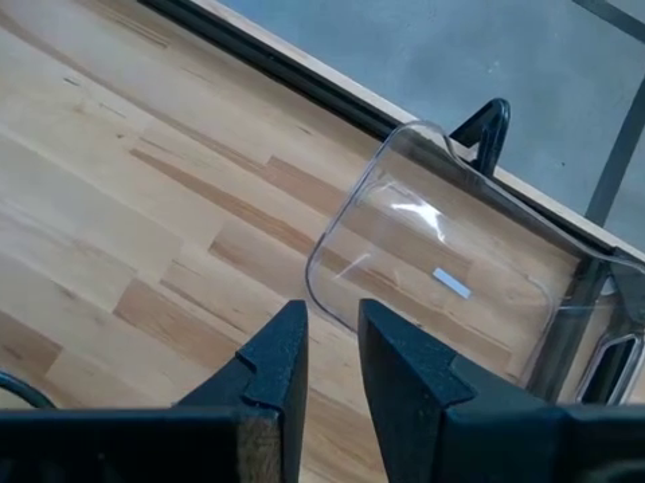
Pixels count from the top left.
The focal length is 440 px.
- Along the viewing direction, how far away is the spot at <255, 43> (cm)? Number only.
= 43.4
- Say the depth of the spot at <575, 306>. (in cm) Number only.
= 44.3
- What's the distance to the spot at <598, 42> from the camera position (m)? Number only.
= 1.607
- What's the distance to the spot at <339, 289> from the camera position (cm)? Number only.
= 41.8
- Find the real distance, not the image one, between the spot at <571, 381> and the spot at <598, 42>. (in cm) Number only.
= 163.7
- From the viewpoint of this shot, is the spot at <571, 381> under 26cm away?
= No.
